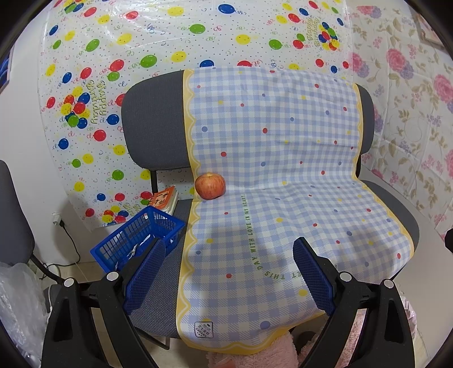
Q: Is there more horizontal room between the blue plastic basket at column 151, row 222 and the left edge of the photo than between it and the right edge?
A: No.
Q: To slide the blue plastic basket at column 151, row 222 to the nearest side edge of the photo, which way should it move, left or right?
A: Left.
